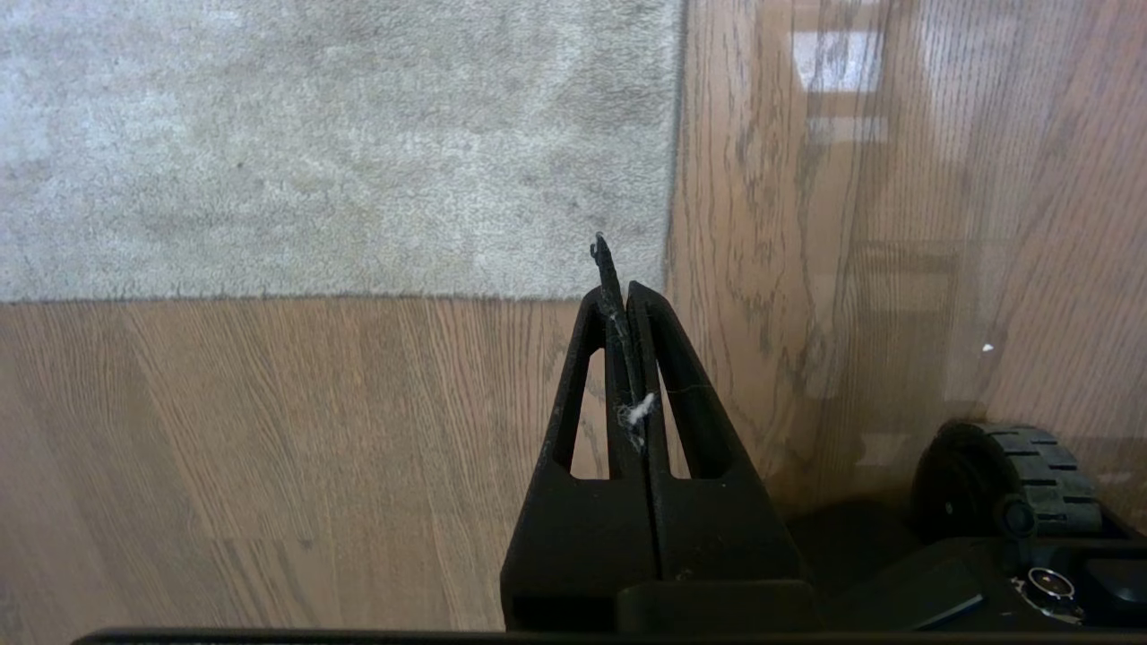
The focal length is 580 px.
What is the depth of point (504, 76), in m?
0.414
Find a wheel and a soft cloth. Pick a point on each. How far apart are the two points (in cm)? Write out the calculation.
Wheel: at (989, 462), depth ≈ 45.8 cm
Soft cloth: at (264, 146), depth ≈ 44.5 cm
Gap in the image plane ≈ 61.8 cm
Depth gap = 45.8 - 44.5 = 1.3 cm
Straight-line distance = sqrt(gap in the image plane^2 + depth gap^2) = sqrt(61.8^2 + 1.3^2) = 61.8 cm
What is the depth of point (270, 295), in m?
0.499
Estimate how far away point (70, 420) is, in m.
0.572
